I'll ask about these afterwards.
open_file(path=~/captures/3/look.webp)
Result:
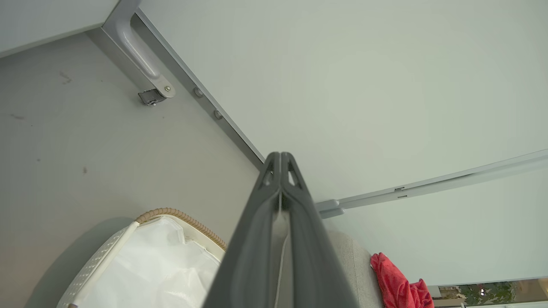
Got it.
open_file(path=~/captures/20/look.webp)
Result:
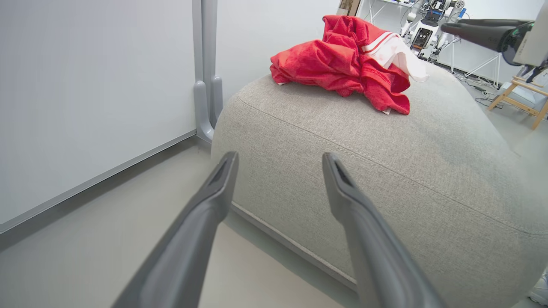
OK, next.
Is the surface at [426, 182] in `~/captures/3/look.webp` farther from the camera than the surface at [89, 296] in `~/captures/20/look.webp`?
Yes
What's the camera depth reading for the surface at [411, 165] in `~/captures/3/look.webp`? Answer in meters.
Approx. 0.724 metres
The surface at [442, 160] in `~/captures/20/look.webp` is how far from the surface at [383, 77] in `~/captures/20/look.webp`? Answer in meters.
Approx. 0.153 metres
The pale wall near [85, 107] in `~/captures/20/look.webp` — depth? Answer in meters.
Approx. 0.392 metres
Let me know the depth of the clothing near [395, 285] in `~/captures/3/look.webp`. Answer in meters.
Approx. 0.519 metres
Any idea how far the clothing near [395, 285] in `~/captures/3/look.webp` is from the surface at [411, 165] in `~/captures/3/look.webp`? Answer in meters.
Approx. 0.394 metres
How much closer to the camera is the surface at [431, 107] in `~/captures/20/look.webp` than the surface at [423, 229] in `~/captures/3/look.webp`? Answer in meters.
0.551 metres
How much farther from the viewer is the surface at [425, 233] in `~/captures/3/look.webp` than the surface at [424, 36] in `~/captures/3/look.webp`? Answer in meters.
Approx. 0.497 metres
